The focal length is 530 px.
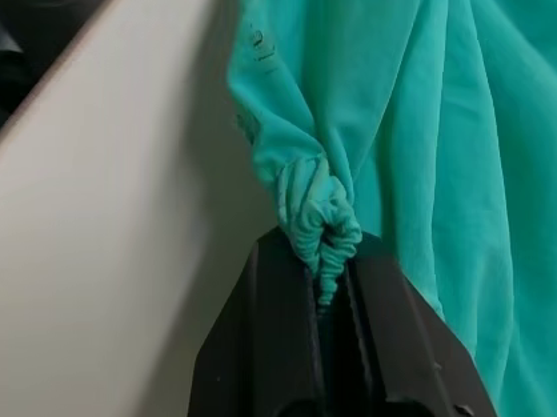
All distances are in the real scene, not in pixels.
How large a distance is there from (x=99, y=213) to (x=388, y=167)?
59mm

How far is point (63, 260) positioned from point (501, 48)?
11.4 cm

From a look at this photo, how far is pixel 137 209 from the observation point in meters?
0.108

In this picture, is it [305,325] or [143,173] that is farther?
[143,173]

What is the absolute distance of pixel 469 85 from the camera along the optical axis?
0.388ft

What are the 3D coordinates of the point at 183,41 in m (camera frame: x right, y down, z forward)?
(-0.021, -0.036, 0.111)

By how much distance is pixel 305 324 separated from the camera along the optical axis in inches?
2.70

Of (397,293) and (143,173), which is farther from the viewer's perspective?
(143,173)

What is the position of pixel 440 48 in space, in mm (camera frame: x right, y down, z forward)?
(34, -34, 110)

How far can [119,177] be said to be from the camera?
0.106 metres

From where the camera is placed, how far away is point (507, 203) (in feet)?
0.413

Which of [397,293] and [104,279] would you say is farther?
[104,279]

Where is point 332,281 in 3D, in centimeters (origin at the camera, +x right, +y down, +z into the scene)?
(0.8, 1.1, 7.8)

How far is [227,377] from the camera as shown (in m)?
0.066

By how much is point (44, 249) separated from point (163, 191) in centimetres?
2.6

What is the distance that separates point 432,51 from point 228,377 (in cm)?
7.9

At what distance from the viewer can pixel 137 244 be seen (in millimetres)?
108

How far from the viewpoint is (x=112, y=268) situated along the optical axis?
106 millimetres

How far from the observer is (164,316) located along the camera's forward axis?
0.111m

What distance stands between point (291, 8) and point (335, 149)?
32mm

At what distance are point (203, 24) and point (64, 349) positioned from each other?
0.073m
